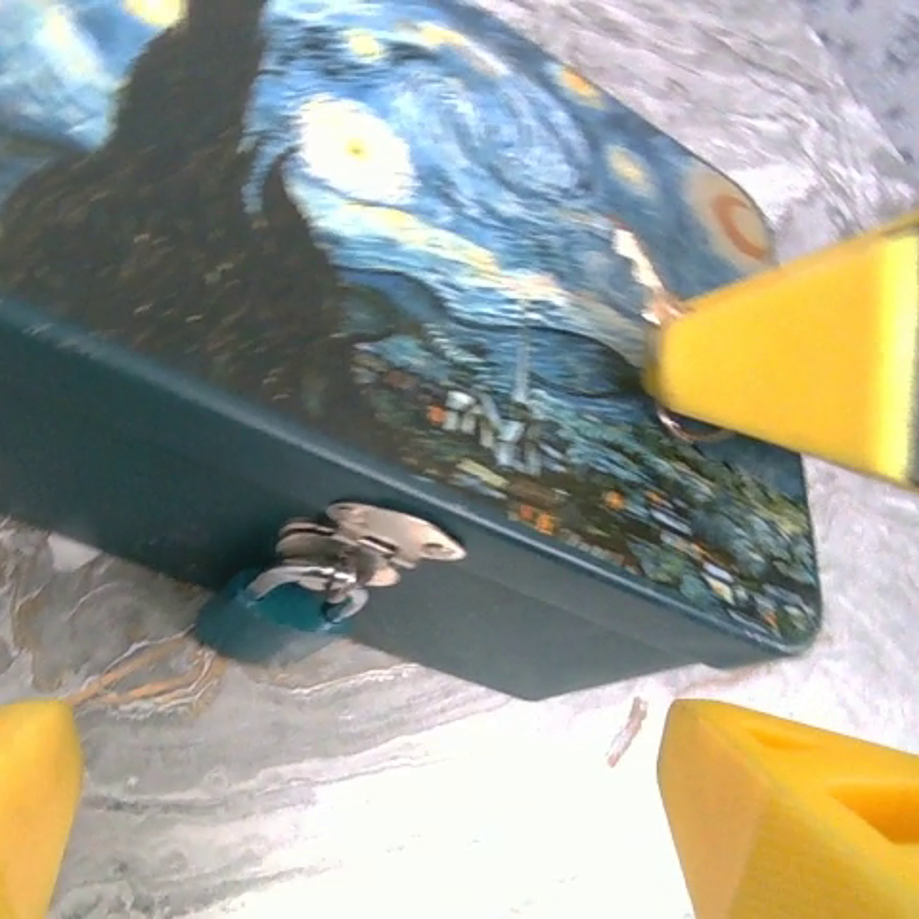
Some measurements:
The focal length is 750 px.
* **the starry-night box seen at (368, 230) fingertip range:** 8.0 cm
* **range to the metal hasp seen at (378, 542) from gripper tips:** 3.5 cm
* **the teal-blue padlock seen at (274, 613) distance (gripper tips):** 5.2 cm
